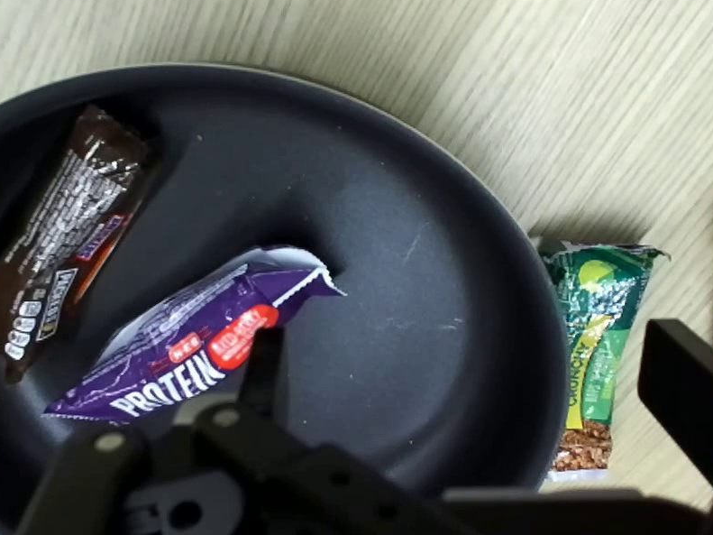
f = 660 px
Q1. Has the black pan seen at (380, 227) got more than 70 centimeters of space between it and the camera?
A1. Nope

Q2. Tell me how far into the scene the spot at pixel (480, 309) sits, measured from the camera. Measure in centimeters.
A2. 30.3

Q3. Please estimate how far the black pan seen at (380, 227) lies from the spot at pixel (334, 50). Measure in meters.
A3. 0.076

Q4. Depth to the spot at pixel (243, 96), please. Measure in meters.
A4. 0.257

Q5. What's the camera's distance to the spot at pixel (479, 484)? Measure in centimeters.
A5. 31.2

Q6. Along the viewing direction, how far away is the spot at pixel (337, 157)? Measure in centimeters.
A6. 27.4

